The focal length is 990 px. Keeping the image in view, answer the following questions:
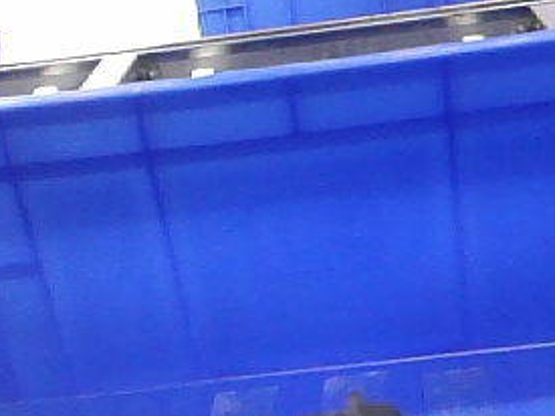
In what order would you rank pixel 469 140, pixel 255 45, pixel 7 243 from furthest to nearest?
1. pixel 255 45
2. pixel 7 243
3. pixel 469 140

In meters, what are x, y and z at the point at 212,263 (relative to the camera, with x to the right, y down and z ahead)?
(-0.031, 0.027, 0.482)

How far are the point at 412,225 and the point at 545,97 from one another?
0.085 m

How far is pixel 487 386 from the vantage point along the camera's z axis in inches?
18.69

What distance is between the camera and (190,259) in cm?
48.2

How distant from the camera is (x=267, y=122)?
45.3cm

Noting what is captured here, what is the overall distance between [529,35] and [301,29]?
719 mm

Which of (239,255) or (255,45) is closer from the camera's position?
(239,255)

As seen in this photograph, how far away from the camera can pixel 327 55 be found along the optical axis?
113.6 centimetres

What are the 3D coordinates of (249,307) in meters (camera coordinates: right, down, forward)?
(-0.014, 0.049, 0.492)

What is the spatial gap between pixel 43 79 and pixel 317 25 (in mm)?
319

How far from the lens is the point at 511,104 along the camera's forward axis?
0.446 metres

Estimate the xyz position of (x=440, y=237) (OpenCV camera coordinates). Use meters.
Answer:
(0.079, 0.014, 0.473)

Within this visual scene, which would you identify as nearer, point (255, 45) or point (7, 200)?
point (7, 200)

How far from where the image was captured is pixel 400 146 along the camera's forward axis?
45.5cm

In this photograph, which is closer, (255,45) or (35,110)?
(35,110)

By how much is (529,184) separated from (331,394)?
0.463 ft

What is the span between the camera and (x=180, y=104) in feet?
1.482

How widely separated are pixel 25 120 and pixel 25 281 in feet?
0.272

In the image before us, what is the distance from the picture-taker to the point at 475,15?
111.6 cm

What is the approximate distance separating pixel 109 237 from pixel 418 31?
0.719 meters

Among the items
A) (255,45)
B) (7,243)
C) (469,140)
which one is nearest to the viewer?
(469,140)

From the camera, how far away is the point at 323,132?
45.4 centimetres
